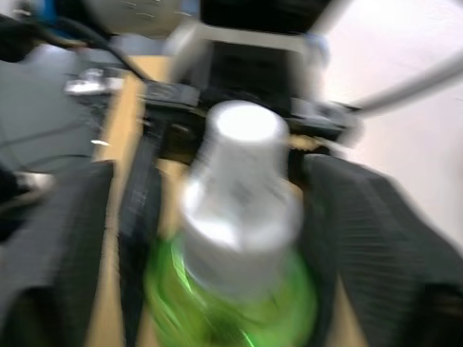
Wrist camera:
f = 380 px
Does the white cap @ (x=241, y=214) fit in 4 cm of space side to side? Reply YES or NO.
YES.
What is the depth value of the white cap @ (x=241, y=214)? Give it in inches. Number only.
3.4
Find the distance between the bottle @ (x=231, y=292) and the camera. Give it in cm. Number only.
9.4
